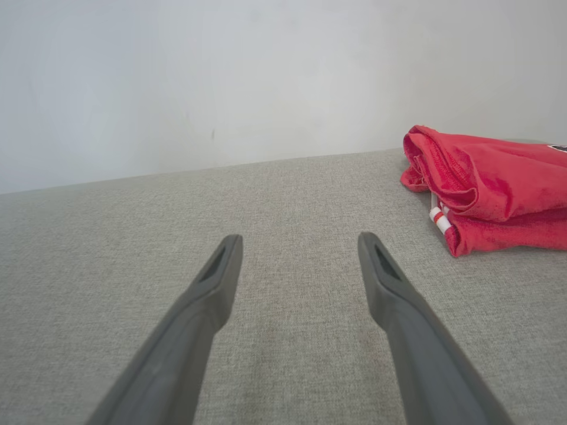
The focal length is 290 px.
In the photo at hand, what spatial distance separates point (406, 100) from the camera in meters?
0.47

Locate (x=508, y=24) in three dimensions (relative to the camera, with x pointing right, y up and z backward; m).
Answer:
(0.338, 0.285, -0.411)

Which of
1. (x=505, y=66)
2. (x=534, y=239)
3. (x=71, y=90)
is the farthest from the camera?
(x=71, y=90)

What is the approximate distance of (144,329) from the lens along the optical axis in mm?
164

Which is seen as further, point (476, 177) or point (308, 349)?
point (476, 177)

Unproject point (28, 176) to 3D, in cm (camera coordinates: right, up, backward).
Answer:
(-48.1, 6.8, -57.8)

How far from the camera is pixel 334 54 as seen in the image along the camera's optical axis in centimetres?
45.0

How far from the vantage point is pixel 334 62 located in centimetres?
45.5

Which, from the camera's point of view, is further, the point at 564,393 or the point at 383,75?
the point at 383,75

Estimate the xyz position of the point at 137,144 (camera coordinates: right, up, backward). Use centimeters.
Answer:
(-25.5, 11.8, -53.7)

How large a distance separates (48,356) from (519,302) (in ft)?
0.86

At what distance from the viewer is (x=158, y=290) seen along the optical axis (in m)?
0.19

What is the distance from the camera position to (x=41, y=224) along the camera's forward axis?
0.29 m

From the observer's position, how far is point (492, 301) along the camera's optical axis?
146 mm

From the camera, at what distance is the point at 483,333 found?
0.13 meters

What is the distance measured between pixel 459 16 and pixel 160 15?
17.07 inches

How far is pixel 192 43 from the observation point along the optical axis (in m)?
0.46

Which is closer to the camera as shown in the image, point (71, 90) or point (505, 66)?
point (505, 66)

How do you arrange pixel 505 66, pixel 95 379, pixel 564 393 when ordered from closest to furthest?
pixel 564 393 < pixel 95 379 < pixel 505 66

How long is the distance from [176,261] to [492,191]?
8.61 inches

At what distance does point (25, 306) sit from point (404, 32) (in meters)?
0.54

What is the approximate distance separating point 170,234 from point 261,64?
0.34 m

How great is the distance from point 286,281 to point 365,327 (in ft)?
0.18
